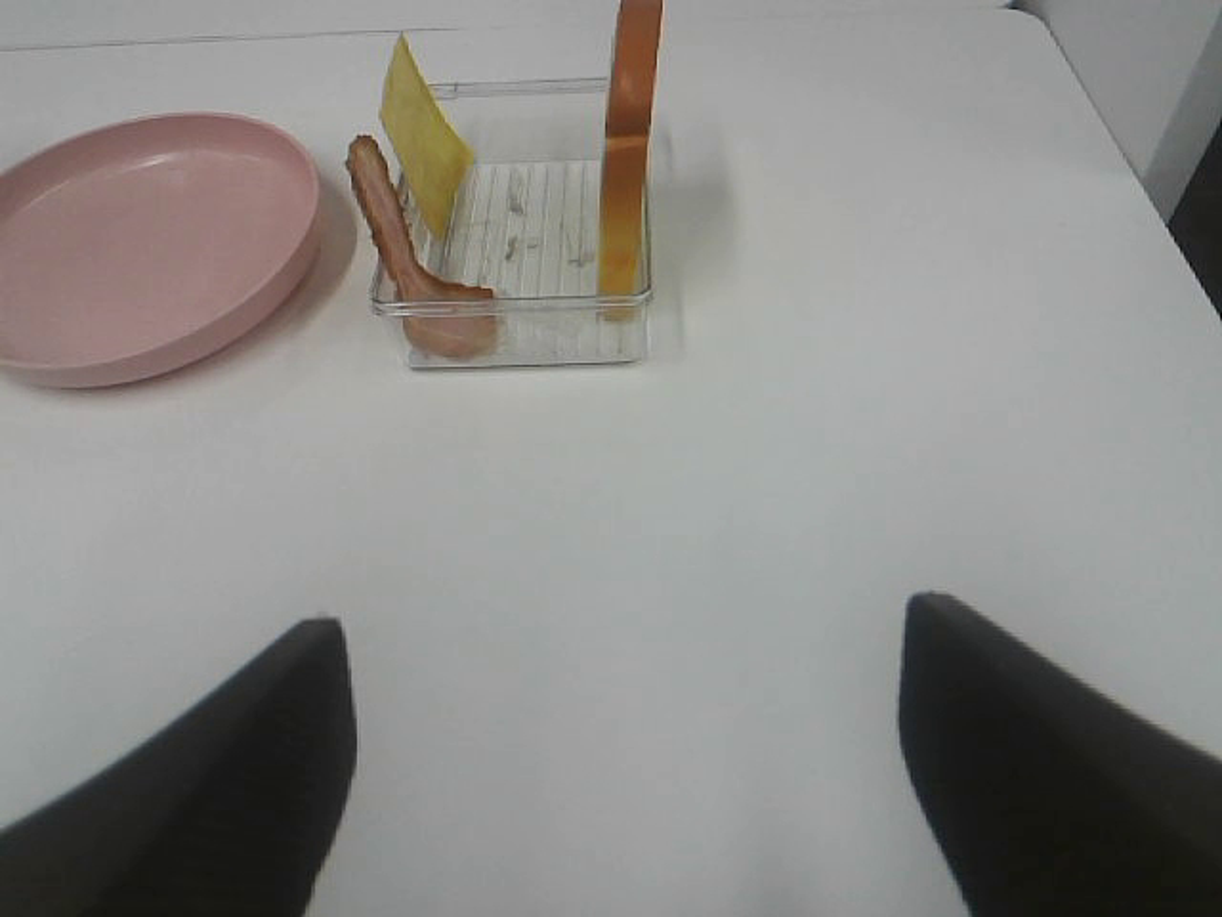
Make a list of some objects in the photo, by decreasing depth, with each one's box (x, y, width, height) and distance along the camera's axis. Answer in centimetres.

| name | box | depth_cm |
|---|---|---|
| yellow sponge | [380, 34, 94, 205] | 54.3 |
| pink plate | [0, 113, 321, 275] | 54.0 |

